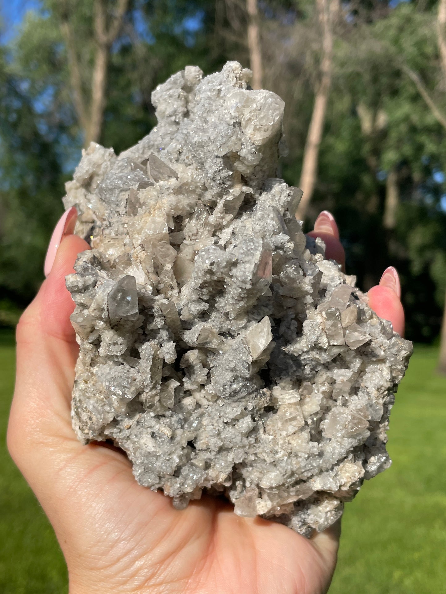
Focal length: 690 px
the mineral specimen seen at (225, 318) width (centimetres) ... 9
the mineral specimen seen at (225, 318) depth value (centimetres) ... 21
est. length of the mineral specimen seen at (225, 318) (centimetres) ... 14
